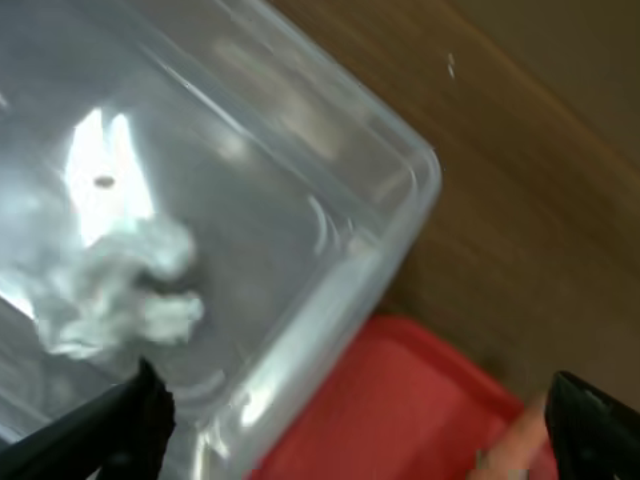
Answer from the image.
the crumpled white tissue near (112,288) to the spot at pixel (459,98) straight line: 11 in
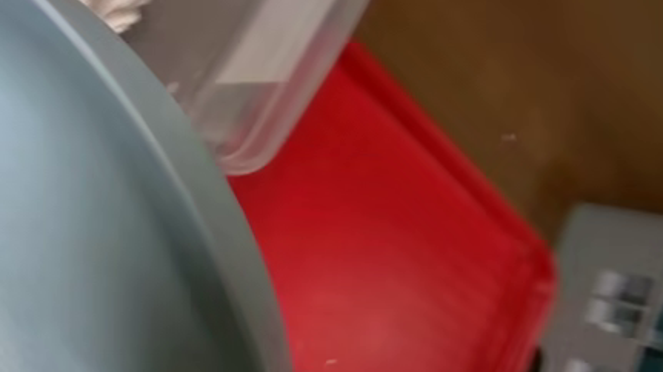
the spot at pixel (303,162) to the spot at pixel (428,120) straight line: 4 in
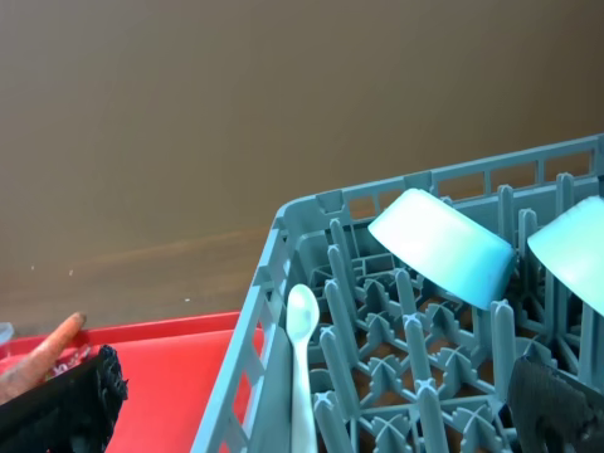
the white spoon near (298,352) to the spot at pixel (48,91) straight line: 23 in
